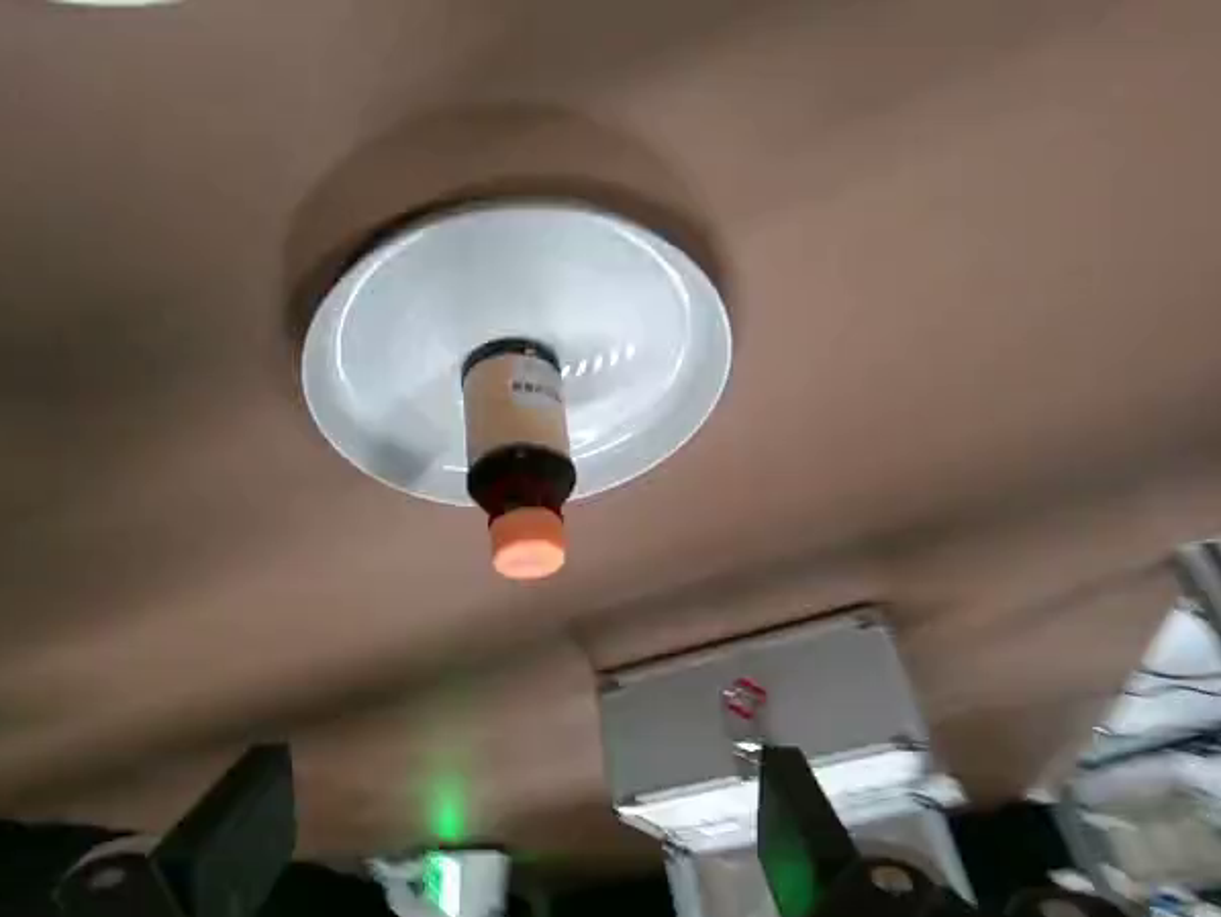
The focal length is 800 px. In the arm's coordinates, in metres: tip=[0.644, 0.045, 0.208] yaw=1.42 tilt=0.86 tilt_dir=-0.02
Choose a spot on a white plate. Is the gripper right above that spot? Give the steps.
White plate: pixel (580, 280)
Where the gripper would land: (460, 151)
Gap right in the image ≈ 0.040 m
Gap up in the image ≈ -0.057 m
Image right, in the arm's axes = (cos(yaw), sin(yaw)) = (cos(1.42), sin(1.42)) = (0.150, 0.989)
Image up, in the arm's axes = (-sin(yaw), cos(yaw)) = (-0.989, 0.150)
Move = gap right * image right + gap up * image up = 0.040 * (0.150, 0.989) + (-0.057) * (-0.989, 0.150) = (0.062, 0.031) m
Goal = tip + move = (0.644, 0.045) + (0.062, 0.031) = (0.706, 0.076) m
Length of the move = sqrt(0.062^2 + 0.031^2) = 0.069 m
Lined up (within 0.02 m)? 0.069 >= 0.02, so no
